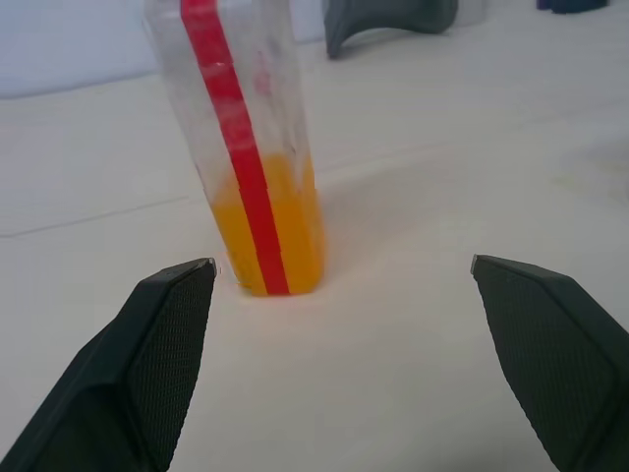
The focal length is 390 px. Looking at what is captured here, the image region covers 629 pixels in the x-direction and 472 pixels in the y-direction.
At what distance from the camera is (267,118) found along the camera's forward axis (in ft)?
0.486

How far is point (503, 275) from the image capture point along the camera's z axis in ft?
0.292

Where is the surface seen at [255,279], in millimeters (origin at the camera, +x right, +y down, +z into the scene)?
(-30, 20, 195)

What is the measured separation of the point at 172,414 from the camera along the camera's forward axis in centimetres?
7.2

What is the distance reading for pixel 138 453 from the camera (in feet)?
0.207

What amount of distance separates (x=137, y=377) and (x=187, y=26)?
0.115 meters

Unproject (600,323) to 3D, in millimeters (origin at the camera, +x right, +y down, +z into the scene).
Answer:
(48, 14, 64)

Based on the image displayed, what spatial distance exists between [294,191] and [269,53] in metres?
0.055

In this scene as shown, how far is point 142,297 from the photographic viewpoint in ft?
0.238

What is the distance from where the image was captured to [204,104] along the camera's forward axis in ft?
0.472

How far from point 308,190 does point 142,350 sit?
5.26 inches

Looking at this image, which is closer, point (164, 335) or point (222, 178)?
point (164, 335)

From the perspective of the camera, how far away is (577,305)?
6.9 centimetres

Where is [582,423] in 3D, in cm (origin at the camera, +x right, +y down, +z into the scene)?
(4.4, 3.0, 6.3)

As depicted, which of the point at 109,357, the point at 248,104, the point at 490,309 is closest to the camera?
the point at 109,357

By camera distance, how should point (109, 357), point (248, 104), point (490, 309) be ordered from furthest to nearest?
point (248, 104), point (490, 309), point (109, 357)

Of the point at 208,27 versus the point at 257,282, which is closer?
the point at 208,27

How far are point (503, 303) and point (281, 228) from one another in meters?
0.108

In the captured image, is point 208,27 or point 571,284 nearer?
point 571,284

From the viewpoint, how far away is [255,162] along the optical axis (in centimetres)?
15.8

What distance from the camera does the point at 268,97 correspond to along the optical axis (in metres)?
0.144
